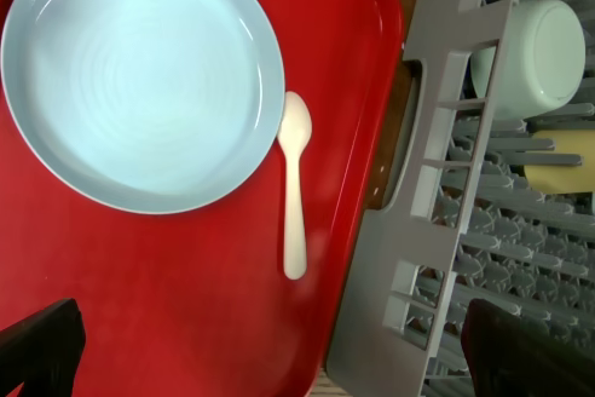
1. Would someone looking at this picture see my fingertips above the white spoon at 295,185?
No
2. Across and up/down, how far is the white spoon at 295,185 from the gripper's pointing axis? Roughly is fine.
Right 0.02 m / down 0.08 m
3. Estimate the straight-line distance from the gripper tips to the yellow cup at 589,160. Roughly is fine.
About 0.42 m
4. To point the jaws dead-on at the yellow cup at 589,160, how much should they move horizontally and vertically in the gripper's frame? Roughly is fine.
Right 0.31 m / down 0.08 m
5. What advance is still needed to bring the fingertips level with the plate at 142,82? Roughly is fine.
About 0.21 m
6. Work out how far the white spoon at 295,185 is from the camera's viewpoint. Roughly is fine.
About 0.33 m
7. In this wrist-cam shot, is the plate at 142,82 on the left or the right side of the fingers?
Left
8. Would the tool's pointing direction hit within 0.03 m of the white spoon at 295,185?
No
